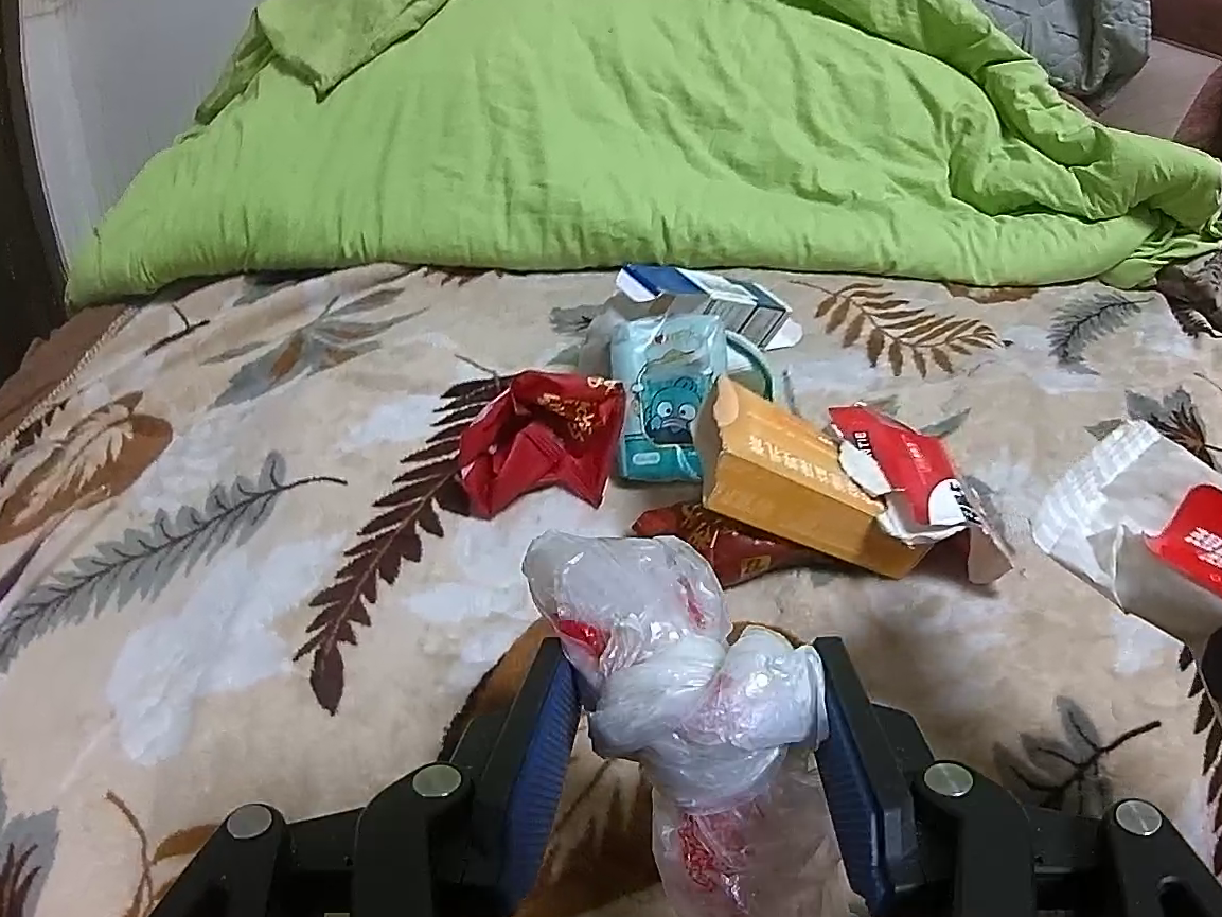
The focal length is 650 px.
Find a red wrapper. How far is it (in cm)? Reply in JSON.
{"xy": [552, 428], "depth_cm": 28.9}
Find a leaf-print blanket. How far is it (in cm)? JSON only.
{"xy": [211, 582], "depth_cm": 23.0}
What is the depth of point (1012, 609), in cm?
24.9
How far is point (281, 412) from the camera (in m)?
0.315
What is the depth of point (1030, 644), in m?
0.234
